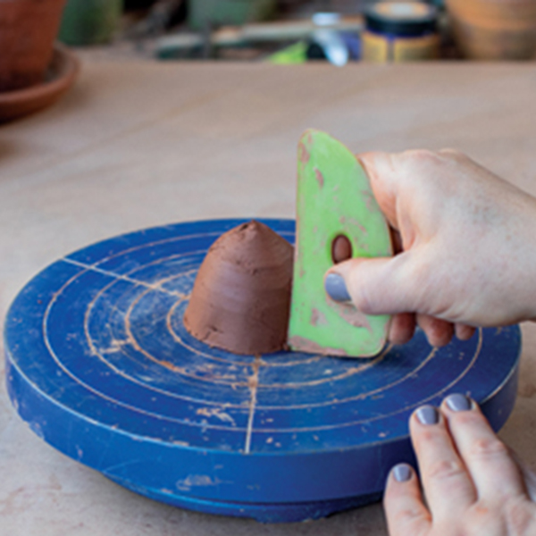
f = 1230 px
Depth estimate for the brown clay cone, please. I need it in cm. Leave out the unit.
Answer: 60.4
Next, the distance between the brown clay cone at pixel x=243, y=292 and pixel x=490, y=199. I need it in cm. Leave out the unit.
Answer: 13.1
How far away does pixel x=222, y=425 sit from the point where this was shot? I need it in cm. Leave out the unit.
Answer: 54.3
